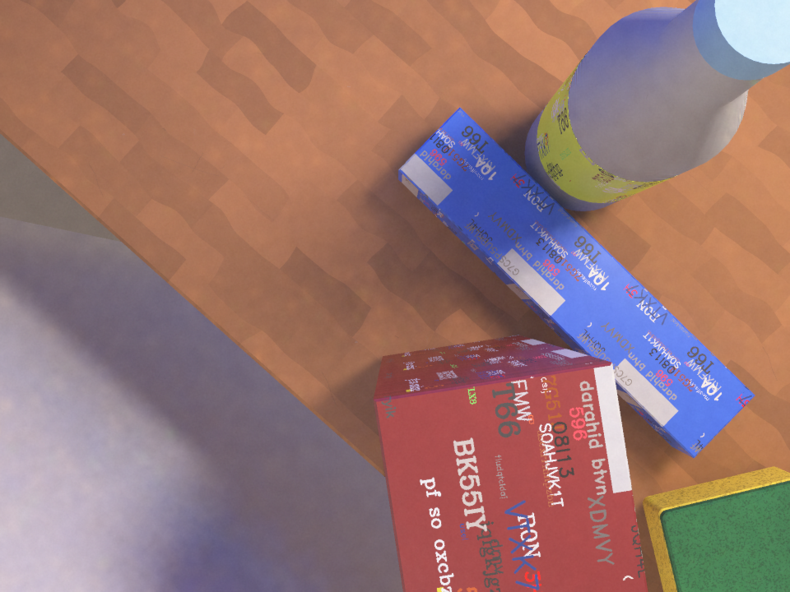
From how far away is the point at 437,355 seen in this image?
0.401 meters

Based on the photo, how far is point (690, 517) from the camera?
0.422m

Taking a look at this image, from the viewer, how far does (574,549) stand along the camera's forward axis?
10.25 inches

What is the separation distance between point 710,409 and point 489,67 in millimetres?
202

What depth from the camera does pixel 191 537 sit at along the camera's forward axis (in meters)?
0.453

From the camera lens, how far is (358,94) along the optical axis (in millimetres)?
459

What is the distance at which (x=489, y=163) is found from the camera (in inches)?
16.69

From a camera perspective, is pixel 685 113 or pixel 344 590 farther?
pixel 344 590

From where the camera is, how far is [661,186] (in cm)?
45.9

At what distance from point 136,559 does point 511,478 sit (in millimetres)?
203

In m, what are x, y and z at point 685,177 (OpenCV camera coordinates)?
(0.149, -0.061, 0.459)

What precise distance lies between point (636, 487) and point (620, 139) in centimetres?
21.7

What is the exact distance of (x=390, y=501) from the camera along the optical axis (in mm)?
261

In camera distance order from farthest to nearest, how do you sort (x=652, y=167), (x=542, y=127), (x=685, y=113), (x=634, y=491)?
(x=634, y=491) → (x=542, y=127) → (x=652, y=167) → (x=685, y=113)

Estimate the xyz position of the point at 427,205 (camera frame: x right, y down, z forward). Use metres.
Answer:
(0.016, -0.045, 0.451)

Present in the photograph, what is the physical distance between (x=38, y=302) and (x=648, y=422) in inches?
15.51

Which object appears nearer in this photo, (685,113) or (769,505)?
(685,113)
